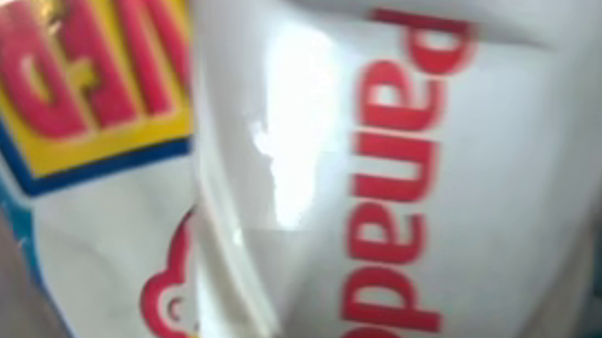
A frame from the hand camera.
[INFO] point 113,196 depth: 0.121 meters
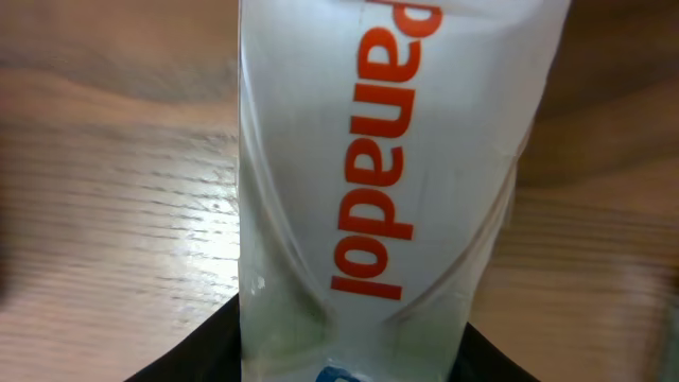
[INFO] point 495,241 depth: 0.110 meters
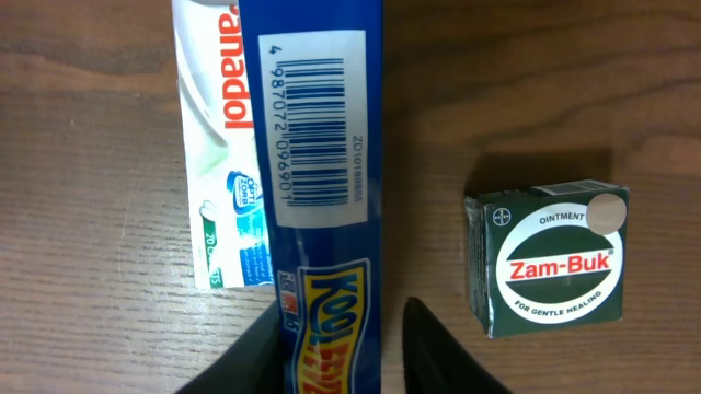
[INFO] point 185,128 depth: 0.137 meters
